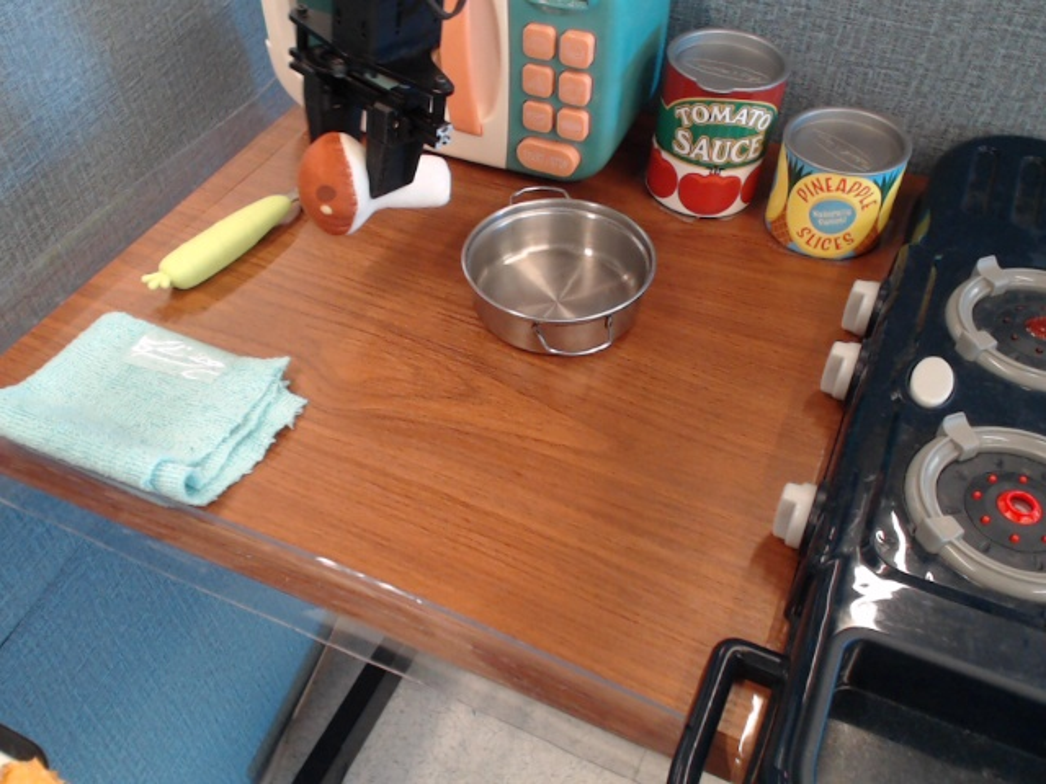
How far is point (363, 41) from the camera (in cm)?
44.5
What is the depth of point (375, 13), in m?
0.435
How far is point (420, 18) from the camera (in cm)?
45.7
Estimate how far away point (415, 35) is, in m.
0.460
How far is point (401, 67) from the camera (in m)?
0.451
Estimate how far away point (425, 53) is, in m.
0.466
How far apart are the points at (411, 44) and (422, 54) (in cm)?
0.7
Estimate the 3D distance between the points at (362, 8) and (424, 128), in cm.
5.7
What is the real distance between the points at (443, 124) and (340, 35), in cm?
6.2
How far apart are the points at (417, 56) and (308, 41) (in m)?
0.064
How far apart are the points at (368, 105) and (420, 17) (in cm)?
4.7
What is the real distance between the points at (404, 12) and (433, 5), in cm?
1.9
